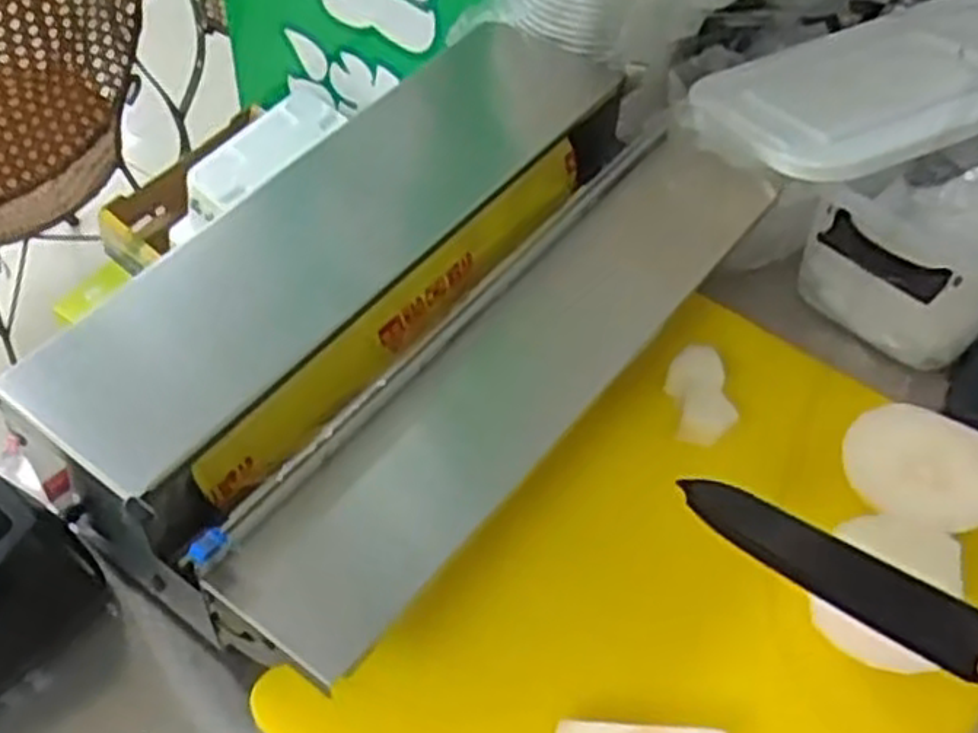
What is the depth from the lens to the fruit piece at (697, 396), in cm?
67.0
